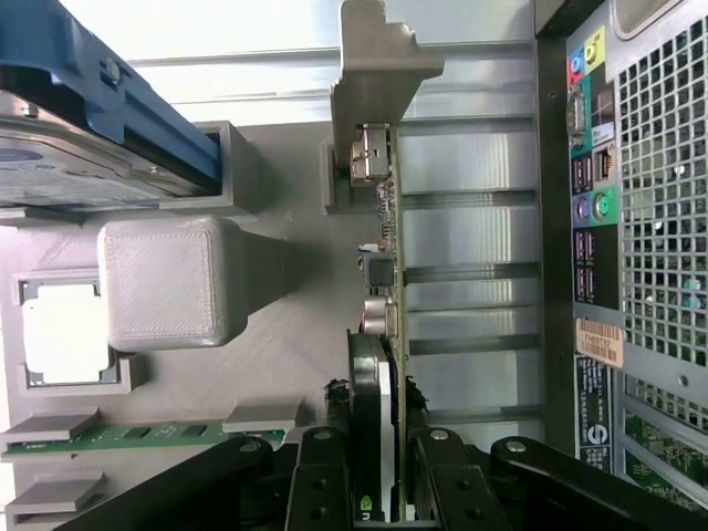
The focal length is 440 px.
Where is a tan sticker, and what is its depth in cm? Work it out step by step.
Location: (599, 342)
Edge pixels: (595, 359), (604, 323)
Size in pixels = sqrt((604 - 595)^2 + (359 - 323)^2) = 37 px
Physical size: about 1.8 cm
Distance from the camera = focal length * physical size / size in pixels = 440 * 1.8 / 37 = 21.4 cm
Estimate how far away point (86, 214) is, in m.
0.228
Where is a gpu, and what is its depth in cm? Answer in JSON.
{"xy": [375, 386], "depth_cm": 12.6}
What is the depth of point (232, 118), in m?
0.236
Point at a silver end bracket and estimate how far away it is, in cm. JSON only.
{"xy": [371, 65], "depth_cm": 9.7}
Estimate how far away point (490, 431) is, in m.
0.240
